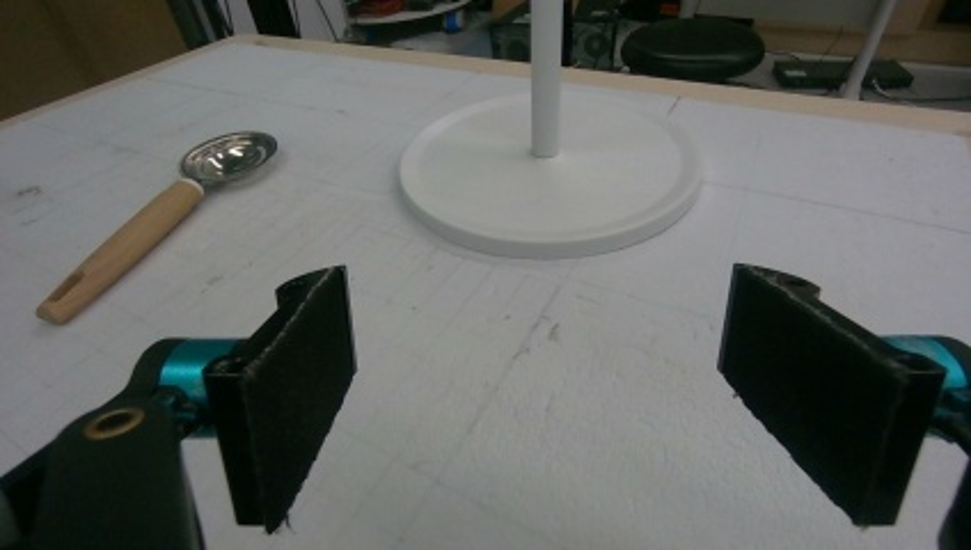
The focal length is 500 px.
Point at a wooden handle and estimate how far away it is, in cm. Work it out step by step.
Location: (143, 232)
Edges: (45, 320), (196, 183)
Span in the image = sqrt((196 - 45)**2 + (320 - 183)**2) = 204 px
Real span ~ 12.2 cm
Depth = focal length * real span / span in the image = 500 * 12.2 / 204 = 29.9 cm
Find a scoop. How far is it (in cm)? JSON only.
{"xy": [223, 159], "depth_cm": 38.8}
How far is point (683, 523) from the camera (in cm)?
16.9
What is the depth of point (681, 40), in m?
1.133
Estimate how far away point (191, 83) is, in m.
0.560
